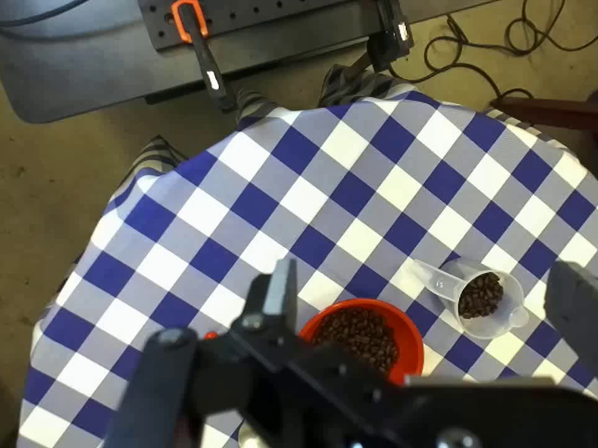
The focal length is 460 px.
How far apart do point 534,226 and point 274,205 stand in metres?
0.34

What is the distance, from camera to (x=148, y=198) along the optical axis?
1.742 feet

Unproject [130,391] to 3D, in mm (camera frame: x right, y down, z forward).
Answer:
(-32, 32, 90)

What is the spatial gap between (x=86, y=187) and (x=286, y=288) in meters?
1.30

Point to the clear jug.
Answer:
(511, 301)

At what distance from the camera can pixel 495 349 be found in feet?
1.98

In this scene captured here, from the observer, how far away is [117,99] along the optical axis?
504 mm

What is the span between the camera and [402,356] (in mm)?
571

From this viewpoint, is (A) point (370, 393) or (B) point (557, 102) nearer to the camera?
(A) point (370, 393)

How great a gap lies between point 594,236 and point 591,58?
1.04 meters

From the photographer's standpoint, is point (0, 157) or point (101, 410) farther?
point (0, 157)

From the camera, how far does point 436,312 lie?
1.928 ft

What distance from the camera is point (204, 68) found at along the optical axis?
48.7 cm

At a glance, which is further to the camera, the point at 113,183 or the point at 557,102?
the point at 113,183

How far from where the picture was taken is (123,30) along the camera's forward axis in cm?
49.0

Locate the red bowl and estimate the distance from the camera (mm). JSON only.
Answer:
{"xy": [410, 339], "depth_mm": 557}

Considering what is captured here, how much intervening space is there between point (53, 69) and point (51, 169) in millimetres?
881

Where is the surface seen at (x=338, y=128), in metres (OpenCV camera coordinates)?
(0.047, -0.113, 0.537)

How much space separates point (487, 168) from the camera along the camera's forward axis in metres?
0.56
